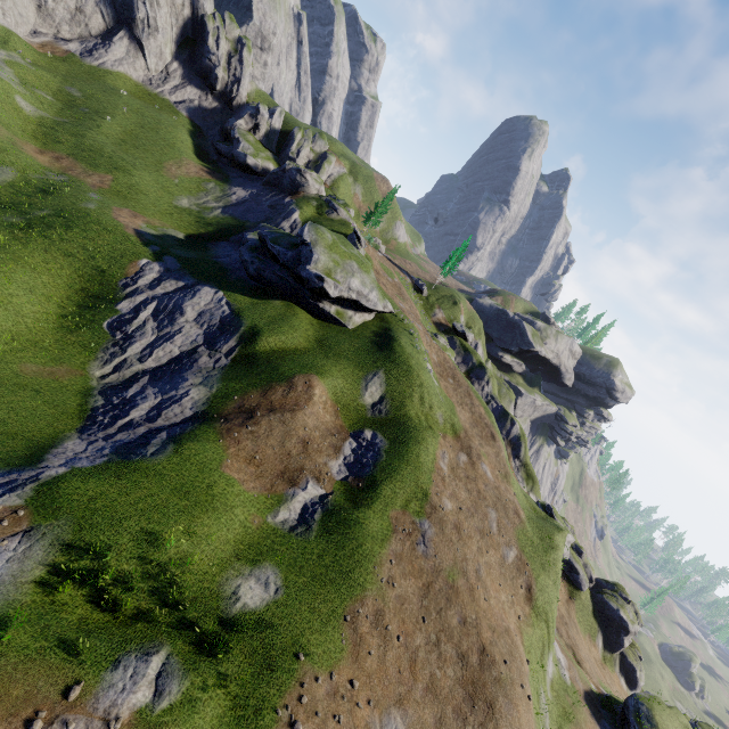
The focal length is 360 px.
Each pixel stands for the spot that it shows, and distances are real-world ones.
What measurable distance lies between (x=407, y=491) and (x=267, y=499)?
9457 millimetres

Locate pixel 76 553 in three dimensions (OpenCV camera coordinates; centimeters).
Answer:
(-1121, 735, 1421)

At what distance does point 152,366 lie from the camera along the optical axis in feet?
91.4

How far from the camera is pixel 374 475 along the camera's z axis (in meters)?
25.0

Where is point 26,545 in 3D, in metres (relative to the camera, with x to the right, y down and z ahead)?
(-12.71, 6.80, 13.72)

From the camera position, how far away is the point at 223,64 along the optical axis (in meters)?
59.4

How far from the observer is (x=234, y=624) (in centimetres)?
1487

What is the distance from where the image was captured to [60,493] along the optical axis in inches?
614

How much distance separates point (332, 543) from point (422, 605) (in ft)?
18.8

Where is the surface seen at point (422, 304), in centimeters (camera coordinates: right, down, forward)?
(937, -974, 5934)

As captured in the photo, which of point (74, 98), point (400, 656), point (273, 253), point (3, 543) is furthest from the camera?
point (74, 98)

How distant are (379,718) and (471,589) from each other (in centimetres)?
906

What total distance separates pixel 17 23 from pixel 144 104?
49.3 ft

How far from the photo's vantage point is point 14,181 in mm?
32719

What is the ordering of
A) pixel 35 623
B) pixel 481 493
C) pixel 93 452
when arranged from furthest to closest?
pixel 481 493
pixel 93 452
pixel 35 623

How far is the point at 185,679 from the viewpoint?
12234 millimetres

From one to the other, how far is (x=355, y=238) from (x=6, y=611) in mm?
43599

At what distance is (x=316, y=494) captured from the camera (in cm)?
2238

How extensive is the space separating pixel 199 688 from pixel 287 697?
10.5 feet

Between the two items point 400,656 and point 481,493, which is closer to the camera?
point 400,656

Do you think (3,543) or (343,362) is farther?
(343,362)

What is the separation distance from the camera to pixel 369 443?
27.7 metres

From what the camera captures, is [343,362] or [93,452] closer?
[93,452]
